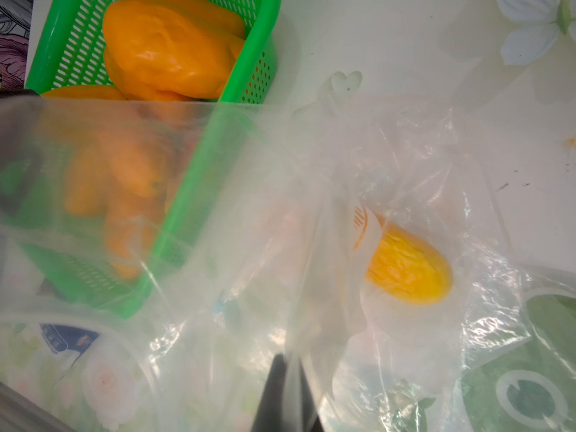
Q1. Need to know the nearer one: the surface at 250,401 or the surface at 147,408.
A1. The surface at 250,401

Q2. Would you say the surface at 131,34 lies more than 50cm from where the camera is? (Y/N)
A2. N

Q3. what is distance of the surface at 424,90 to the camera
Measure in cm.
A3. Roughly 25.5cm

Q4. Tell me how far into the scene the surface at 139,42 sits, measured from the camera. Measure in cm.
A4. Roughly 22.2cm

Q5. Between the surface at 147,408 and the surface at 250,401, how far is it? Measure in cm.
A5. Roughly 16.7cm

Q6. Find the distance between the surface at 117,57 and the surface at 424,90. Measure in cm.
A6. Roughly 30.5cm

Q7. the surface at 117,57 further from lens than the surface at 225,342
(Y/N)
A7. N

